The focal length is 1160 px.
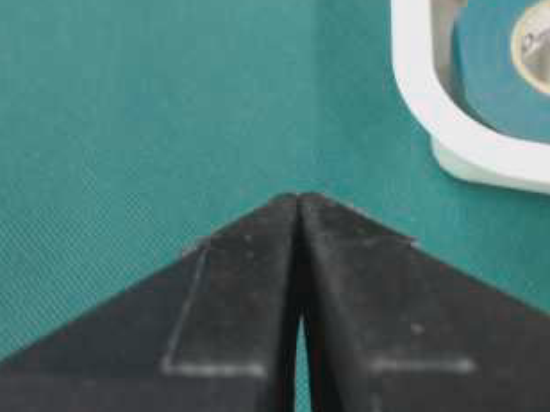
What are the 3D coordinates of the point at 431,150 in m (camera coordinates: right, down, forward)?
(0.054, -0.019, 0.400)

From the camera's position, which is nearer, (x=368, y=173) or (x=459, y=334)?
(x=459, y=334)

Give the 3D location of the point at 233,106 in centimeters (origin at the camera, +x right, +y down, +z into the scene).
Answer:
(-1.5, -3.5, 40.1)

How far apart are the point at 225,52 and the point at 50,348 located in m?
0.321

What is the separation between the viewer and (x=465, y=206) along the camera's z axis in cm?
38.7

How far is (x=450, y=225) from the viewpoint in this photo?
38.1 cm

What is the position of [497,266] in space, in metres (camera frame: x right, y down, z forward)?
(0.071, 0.019, 0.373)

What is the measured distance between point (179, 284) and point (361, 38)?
0.320m

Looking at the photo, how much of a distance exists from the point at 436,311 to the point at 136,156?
28.2 cm

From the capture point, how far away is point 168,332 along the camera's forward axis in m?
0.105

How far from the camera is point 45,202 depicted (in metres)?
0.369

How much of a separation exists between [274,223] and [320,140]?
0.256 metres

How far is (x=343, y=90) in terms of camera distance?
1.351 ft

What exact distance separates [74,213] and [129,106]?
0.048 m

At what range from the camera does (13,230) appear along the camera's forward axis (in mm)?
362

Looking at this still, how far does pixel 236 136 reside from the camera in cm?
39.4

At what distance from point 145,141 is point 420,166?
93mm

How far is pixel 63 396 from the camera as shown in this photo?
0.091 m

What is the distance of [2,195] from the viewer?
0.369 metres
